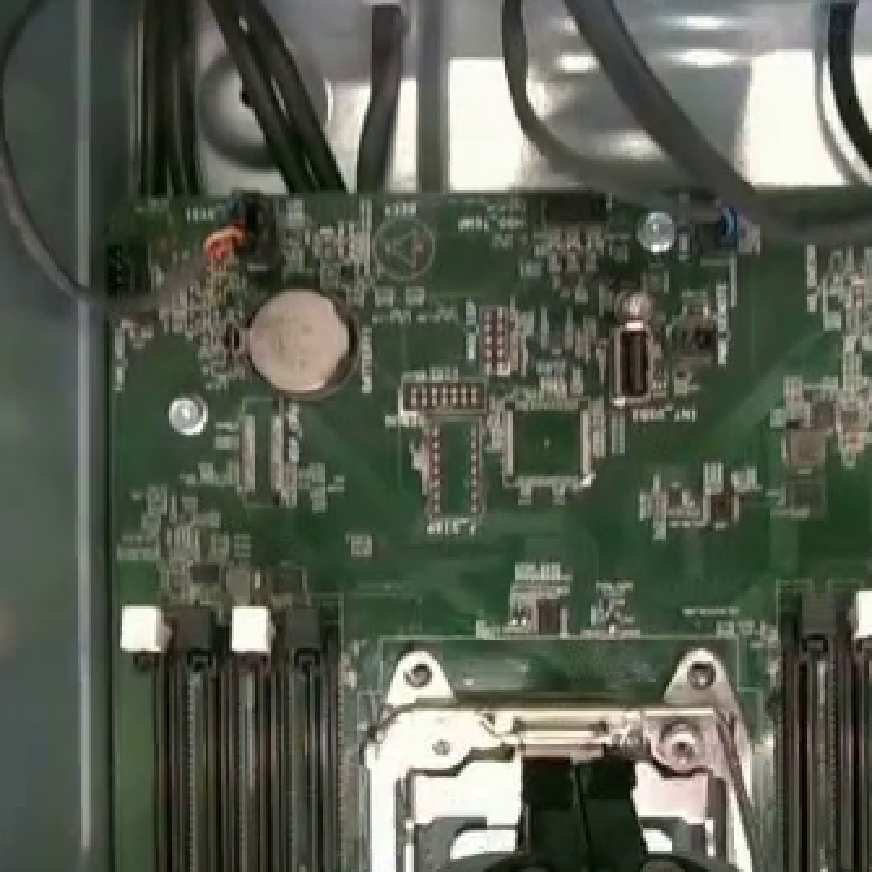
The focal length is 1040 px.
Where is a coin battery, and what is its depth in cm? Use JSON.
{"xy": [298, 342], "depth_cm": 20.2}
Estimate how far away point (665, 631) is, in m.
0.205
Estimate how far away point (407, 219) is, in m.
0.208
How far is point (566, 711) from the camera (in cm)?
20.0
